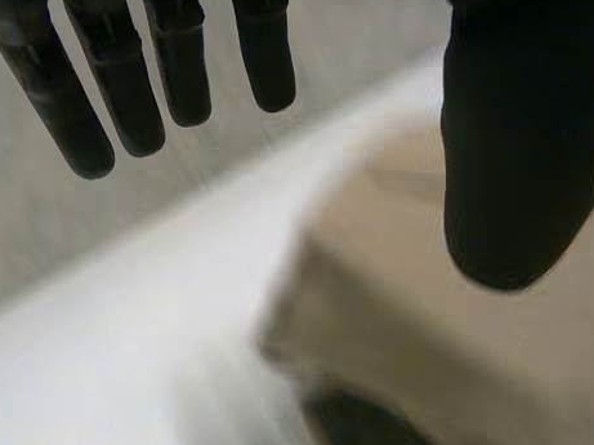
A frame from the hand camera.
Looking at this photo, is pixel (173, 190) or pixel (263, 237) farther from where the picture was taken?
Pixel (173, 190) is more distant.

Is pixel (45, 305) located more distant from the camera compared to pixel (401, 81)?
No

What's the depth to pixel (326, 17)?
75.6 centimetres.

Pixel (263, 237) is how far from pixel (19, 289)?
Best guess: 36.1 centimetres.

What's the depth to pixel (19, 289)?
Approximately 65.3 centimetres.

